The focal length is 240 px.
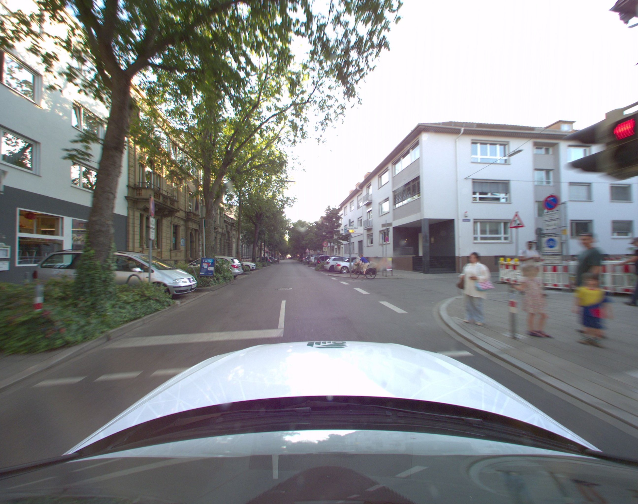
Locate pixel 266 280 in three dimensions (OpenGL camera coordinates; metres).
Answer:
(-3.70, -1.89, -15.41)

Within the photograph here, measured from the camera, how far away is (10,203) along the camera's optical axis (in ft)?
28.5

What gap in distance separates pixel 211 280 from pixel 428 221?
48.8 ft

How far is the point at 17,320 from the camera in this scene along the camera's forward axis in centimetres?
403

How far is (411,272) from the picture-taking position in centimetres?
1929

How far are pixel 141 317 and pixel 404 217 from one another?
19499 mm

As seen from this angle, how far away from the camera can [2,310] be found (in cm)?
457

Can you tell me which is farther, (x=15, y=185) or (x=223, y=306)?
(x=15, y=185)

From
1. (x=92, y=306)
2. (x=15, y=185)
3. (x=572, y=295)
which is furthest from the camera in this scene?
(x=15, y=185)

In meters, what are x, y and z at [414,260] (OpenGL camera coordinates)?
(7.33, -0.82, -19.27)

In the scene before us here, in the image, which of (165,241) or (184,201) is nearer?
(165,241)

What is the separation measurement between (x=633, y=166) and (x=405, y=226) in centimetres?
2038

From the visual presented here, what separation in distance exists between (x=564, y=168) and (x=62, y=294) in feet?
32.3

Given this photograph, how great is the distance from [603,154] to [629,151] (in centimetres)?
28

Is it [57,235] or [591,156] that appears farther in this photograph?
[57,235]

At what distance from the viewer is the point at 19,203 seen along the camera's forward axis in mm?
8958

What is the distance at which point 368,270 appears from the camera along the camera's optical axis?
1514 centimetres

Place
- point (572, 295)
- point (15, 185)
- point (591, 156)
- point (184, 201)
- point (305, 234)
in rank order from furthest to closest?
point (305, 234) → point (184, 201) → point (15, 185) → point (572, 295) → point (591, 156)

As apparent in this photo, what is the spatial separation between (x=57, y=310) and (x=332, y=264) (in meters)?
19.0

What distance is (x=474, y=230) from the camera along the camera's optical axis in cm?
1801

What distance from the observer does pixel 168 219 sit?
20.1 metres

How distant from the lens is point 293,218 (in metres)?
65.0

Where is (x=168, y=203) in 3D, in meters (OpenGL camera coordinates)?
(-11.65, 3.47, -17.99)
